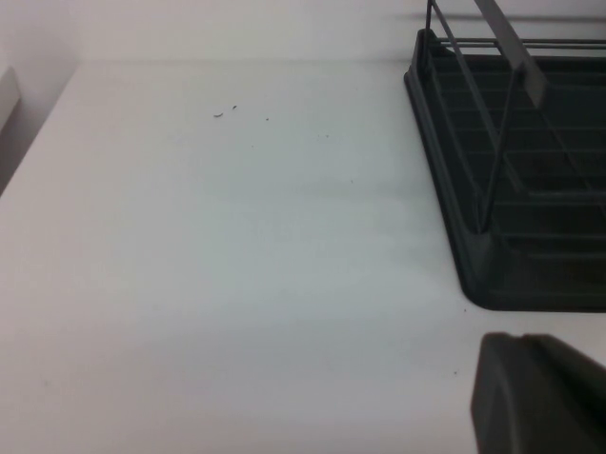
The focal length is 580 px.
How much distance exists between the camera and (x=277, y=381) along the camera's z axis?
0.927ft

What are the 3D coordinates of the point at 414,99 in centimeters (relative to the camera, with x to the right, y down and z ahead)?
(9.5, -10.8, 49.3)

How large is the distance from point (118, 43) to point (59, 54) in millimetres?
59

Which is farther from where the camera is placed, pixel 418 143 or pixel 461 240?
pixel 418 143

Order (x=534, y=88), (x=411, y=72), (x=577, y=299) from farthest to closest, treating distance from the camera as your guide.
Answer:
1. (x=411, y=72)
2. (x=577, y=299)
3. (x=534, y=88)

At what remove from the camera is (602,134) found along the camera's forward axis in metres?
0.456

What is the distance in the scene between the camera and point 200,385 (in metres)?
0.280

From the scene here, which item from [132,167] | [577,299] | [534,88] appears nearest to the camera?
[534,88]

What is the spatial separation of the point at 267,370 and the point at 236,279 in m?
0.068

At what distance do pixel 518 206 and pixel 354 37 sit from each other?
259 millimetres

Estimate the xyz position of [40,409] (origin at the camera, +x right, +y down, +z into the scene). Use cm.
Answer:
(-12.2, 8.5, 26.9)

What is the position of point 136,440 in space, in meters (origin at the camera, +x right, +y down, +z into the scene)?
(-0.074, 0.096, 0.258)

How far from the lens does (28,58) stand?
55.7 cm

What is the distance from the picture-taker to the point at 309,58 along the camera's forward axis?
568mm

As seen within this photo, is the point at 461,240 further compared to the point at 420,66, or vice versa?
the point at 420,66

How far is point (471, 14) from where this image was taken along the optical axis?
1.786 ft

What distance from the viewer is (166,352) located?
29.5 centimetres

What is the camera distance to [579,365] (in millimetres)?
96

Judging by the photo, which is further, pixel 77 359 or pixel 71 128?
pixel 71 128

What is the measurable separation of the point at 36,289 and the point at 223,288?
105mm

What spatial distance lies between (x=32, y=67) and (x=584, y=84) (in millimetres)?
512

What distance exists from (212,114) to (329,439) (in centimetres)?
31.0

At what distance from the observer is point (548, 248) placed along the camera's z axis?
34.3cm
